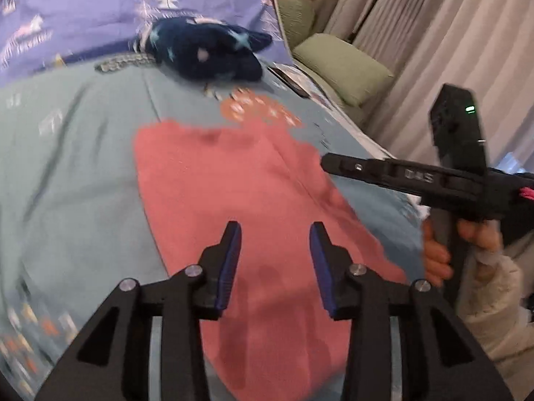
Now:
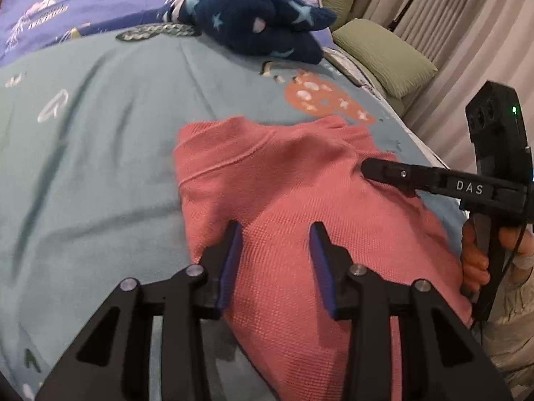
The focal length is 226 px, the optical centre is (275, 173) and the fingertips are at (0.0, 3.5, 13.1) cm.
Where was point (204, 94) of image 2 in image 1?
[159, 117]
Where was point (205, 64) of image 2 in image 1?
[161, 92]
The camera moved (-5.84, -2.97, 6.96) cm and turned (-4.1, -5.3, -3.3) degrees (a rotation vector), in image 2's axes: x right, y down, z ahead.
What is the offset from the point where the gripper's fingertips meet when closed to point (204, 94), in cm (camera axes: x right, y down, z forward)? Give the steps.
Match in image 1: (159, 117)
Lens distortion: too large to triangulate
Estimated depth ~ 20.9 cm
Right of the camera ~ -7.1 cm
Down from the camera ~ -8.0 cm
Offset = (right, down, depth) - fingertips = (-7.1, -8.0, 20.9) - (0.0, 3.5, 13.1) = (-7.1, -11.5, 7.8) cm
Would the fingertips close on that exact spot? no
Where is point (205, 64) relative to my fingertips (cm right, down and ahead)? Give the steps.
Match in image 1: (161, 92)
Lens distortion: too large to triangulate
Estimated depth ~ 24.9 cm
Right of the camera ~ -8.7 cm
Down from the camera ~ -13.6 cm
Offset = (right, down, depth) - fingertips = (-8.7, -13.6, 24.9) - (0.0, 3.5, 13.1) = (-8.7, -17.1, 11.8) cm
Would the fingertips close on that exact spot? no
